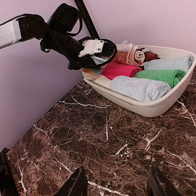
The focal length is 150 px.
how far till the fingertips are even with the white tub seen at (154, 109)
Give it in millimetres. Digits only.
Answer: 230
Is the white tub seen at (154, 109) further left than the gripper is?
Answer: No.
